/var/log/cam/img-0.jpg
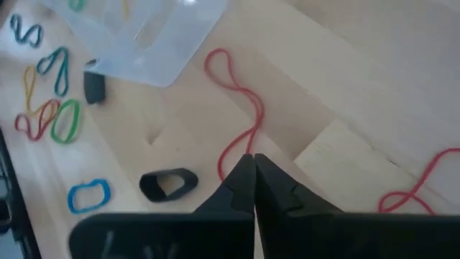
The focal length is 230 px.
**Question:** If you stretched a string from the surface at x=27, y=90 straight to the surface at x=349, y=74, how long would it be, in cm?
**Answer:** 48.4

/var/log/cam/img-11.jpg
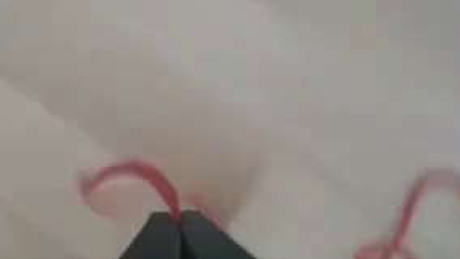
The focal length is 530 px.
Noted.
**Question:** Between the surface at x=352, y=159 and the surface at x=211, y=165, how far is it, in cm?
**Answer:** 6.3

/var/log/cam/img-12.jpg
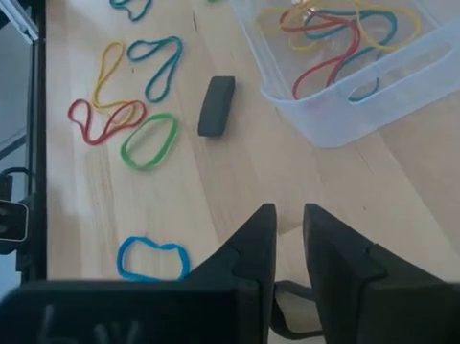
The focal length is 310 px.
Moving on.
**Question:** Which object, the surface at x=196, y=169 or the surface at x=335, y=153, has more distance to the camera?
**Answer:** surface at x=196, y=169

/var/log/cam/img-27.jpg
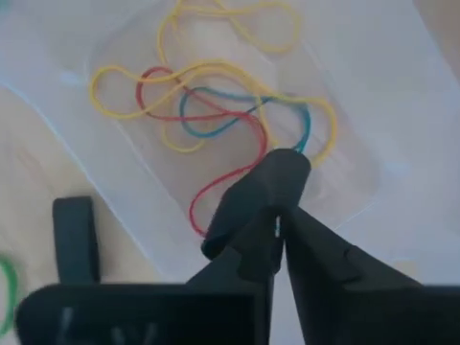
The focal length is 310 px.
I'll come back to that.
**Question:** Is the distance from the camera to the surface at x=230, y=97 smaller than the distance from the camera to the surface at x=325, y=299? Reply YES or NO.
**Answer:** NO

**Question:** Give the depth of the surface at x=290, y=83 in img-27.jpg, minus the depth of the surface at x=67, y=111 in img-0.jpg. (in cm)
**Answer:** -14.6

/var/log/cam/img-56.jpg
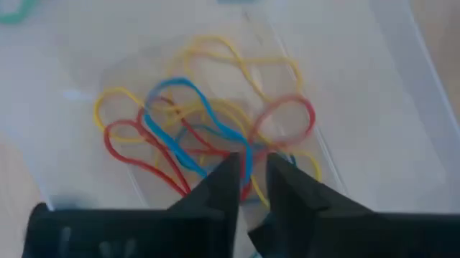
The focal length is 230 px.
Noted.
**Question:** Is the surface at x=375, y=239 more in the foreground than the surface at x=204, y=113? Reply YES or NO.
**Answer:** YES

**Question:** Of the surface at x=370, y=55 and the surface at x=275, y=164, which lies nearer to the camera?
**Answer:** surface at x=275, y=164

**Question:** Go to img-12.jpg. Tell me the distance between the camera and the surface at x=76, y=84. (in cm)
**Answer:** 41.2

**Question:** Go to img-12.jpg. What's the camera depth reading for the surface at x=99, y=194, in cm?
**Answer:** 32.0

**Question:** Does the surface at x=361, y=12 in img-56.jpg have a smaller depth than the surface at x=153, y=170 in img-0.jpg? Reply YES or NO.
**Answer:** YES

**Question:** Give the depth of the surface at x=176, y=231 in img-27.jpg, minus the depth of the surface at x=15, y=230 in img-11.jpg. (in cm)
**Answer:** -3.0

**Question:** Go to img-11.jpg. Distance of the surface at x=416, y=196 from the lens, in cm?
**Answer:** 25.9

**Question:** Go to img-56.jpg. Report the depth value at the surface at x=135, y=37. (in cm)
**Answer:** 14.3

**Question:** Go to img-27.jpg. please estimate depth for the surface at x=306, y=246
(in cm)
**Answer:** 7.7

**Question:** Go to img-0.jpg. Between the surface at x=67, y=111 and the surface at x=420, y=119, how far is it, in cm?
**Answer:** 39.3

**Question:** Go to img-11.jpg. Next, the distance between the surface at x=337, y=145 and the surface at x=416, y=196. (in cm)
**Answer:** 4.3

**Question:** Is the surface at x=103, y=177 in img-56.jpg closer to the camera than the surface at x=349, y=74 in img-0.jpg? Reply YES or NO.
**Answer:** YES

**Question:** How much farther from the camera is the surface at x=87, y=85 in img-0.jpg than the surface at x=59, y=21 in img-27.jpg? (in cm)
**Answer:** 10.6

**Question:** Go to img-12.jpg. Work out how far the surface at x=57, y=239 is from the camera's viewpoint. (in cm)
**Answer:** 32.6

